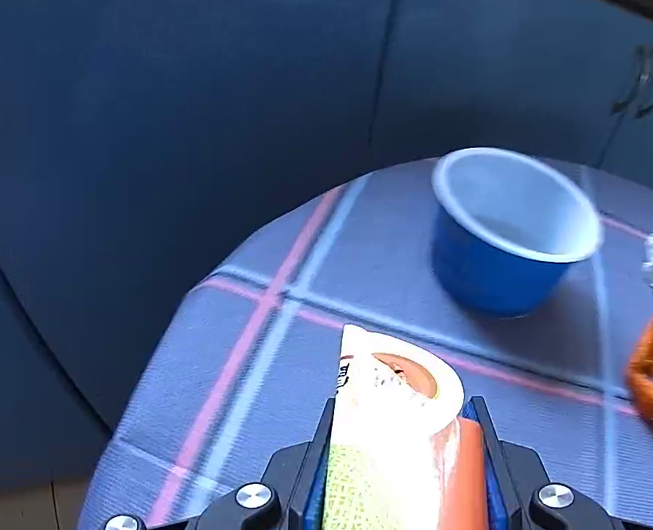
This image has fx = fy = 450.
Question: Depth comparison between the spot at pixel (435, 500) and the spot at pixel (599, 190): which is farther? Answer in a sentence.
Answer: I'd go with the spot at pixel (599, 190).

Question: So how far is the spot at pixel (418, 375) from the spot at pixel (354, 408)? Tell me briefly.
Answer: Best guess: 17 mm.

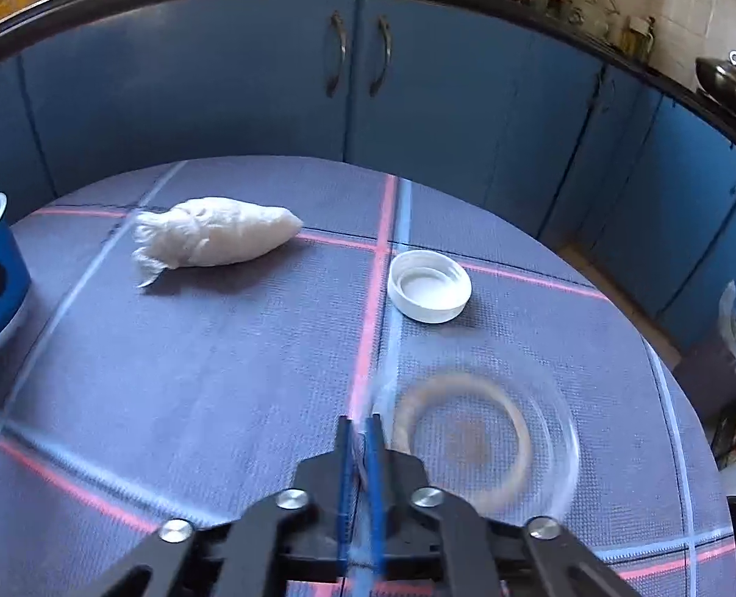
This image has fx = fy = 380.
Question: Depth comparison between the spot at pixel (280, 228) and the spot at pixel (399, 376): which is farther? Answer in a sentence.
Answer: I'd go with the spot at pixel (280, 228).

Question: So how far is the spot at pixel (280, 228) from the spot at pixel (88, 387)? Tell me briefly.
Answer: Best guess: 123 mm.

